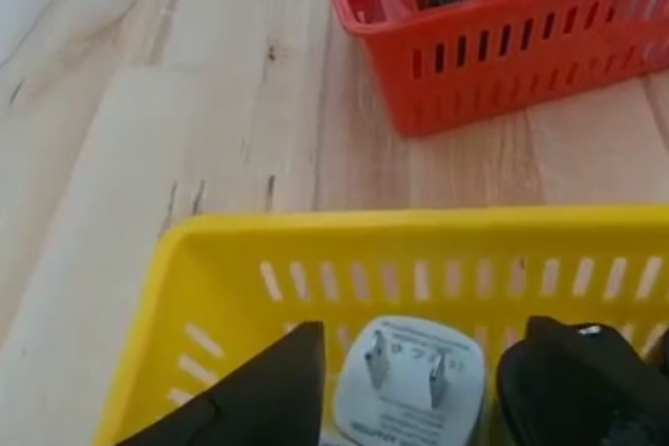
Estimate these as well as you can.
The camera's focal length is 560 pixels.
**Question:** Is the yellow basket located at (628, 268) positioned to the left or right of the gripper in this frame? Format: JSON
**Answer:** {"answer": "right"}

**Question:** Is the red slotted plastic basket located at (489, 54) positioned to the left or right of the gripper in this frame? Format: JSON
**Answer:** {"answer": "right"}

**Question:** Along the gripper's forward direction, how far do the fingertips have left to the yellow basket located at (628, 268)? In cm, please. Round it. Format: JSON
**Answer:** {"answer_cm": 1}

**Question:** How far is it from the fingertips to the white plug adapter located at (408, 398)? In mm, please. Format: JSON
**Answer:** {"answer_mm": 13}

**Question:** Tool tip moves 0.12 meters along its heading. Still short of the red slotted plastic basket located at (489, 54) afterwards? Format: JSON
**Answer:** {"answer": false}

